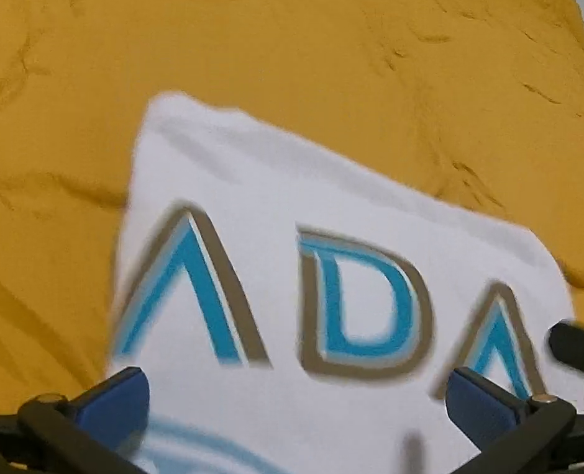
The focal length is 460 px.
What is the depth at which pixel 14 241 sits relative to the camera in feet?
0.696

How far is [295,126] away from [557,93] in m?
0.517

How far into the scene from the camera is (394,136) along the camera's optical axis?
374 mm

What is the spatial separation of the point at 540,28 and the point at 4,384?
1196 mm

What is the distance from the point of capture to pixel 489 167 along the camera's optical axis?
388 millimetres

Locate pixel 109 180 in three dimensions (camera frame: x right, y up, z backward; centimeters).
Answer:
(-10.7, 3.4, -25.7)

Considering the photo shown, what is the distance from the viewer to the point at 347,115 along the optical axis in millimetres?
375

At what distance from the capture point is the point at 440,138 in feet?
1.299

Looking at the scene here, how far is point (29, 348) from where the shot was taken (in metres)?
0.178

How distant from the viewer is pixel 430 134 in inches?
15.56

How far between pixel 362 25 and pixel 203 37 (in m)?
0.234

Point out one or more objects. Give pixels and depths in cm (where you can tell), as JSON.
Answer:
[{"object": "mustard bedspread", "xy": [40, 102], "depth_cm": 28.8}, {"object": "small white shirt", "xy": [289, 201]}]

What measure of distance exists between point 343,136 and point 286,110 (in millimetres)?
49

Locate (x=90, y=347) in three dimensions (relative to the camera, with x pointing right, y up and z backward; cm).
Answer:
(-8.9, -4.8, -18.8)

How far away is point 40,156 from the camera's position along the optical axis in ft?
0.836

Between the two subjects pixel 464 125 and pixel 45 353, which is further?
pixel 464 125

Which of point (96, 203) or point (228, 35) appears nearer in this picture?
point (96, 203)

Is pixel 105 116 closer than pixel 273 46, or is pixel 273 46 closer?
pixel 105 116
